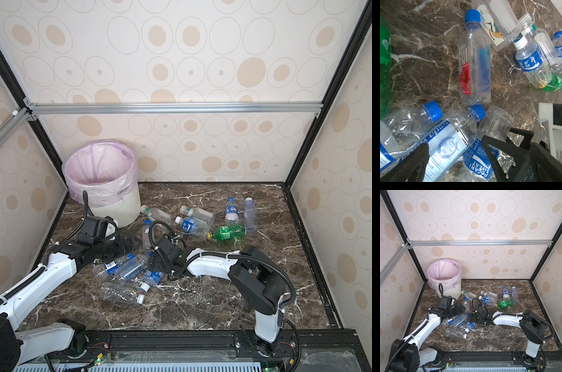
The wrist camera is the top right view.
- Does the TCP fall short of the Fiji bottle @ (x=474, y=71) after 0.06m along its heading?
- Yep.
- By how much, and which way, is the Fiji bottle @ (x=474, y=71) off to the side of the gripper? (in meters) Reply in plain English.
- 0.006m to the left to line up with the Fiji bottle @ (x=474, y=71).
